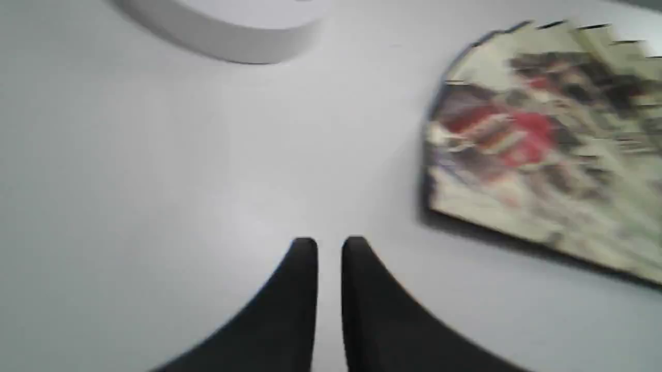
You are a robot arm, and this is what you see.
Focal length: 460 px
1. I need to know which of pixel (x=546, y=340) and pixel (x=567, y=153) is farther from the camera. Tell me briefly.
I'd go with pixel (x=567, y=153).
2. Pixel (x=617, y=124) vs pixel (x=137, y=120): is the first one nearer the camera?
no
3. distance pixel (x=567, y=153) and pixel (x=264, y=57)
Give it in metres. Tell me briefly.
It's about 0.253 m.
4. What's the distance from my viewpoint to pixel (x=264, y=57)? Give it in metres. Tell me briefly.
Approximately 0.306 m.
